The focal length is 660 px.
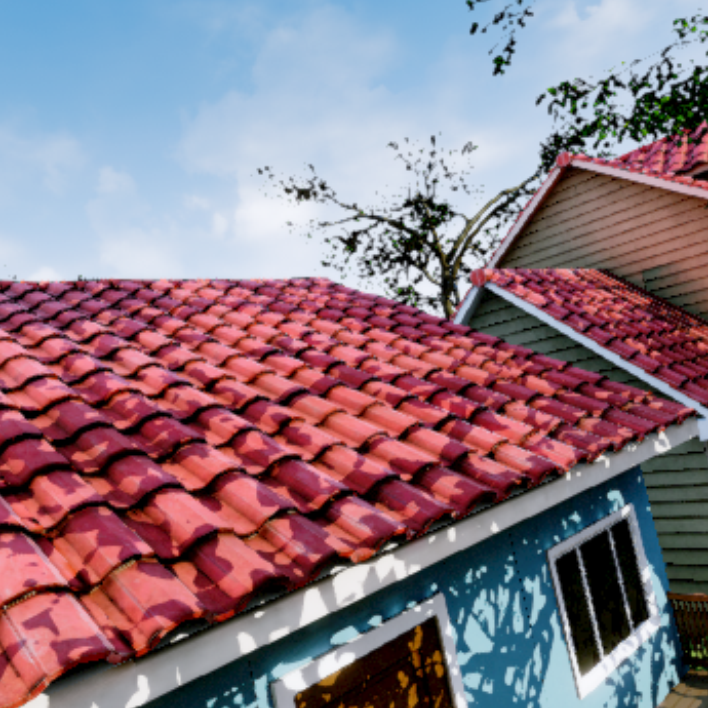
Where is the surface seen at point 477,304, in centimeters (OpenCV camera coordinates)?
(233, -93, 1308)

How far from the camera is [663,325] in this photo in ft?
44.0

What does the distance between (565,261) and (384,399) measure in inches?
476

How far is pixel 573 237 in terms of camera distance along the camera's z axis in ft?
55.5

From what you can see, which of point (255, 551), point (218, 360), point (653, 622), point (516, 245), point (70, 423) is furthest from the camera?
point (516, 245)

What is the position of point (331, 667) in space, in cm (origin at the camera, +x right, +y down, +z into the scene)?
(-17, 209, 431)

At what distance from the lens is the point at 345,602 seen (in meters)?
3.75

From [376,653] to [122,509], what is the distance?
2152 millimetres

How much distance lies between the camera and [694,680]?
783 centimetres

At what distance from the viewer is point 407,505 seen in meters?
4.44

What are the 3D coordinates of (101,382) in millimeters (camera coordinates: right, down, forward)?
(-2135, 249, 5336)

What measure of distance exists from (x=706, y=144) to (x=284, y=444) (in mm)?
14281

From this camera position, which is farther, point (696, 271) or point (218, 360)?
point (696, 271)

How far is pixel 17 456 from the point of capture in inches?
157

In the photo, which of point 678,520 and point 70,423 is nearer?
point 70,423

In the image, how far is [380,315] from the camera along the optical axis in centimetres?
996

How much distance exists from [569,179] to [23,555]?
53.5ft

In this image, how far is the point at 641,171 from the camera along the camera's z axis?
15.5m

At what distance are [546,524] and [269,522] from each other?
3.63 metres

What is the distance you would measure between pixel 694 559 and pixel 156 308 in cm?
911

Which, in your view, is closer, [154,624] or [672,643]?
[154,624]

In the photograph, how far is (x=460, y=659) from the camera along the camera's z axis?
17.4 feet

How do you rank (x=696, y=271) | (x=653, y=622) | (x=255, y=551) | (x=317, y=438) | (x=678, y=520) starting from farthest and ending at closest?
(x=696, y=271)
(x=678, y=520)
(x=653, y=622)
(x=317, y=438)
(x=255, y=551)
